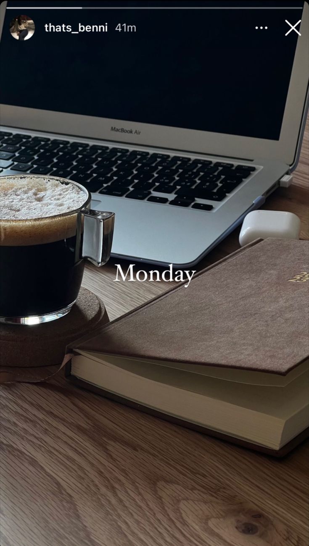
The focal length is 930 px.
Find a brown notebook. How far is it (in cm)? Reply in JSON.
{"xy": [215, 350], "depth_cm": 48.1}
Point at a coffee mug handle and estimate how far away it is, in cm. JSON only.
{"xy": [97, 236], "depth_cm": 54.2}
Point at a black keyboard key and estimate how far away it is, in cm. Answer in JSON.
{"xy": [201, 194], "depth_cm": 75.0}
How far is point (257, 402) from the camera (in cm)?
47.8
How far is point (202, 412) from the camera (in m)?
0.489
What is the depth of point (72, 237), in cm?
53.6
